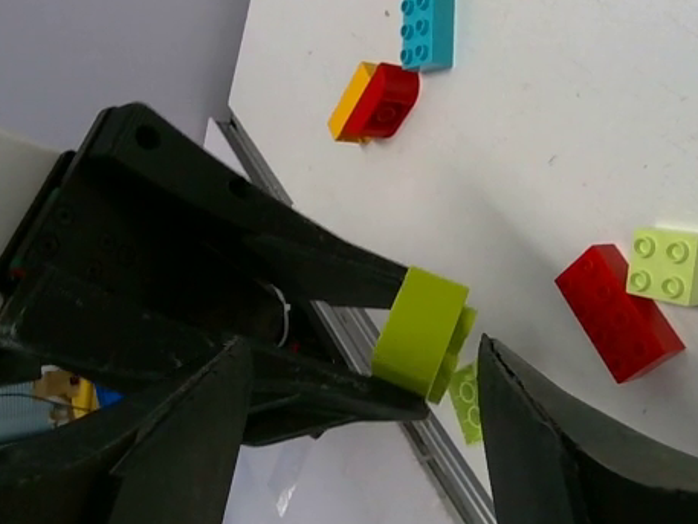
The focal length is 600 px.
Q1. After going 7 centimetres forward, am I still short of the yellow lego at 672,262?
A: Yes B: No
A1. A: Yes

Q2. What's the lateral misalignment of the yellow lego at 672,262 relative to the jaws?
A: right by 13.2 centimetres B: left by 13.2 centimetres
A2. A: right by 13.2 centimetres

Q3. Please find the distance between the red lego at 628,330 and the gripper's fingertips.
A: 40.0 centimetres B: 18.3 centimetres
A3. B: 18.3 centimetres

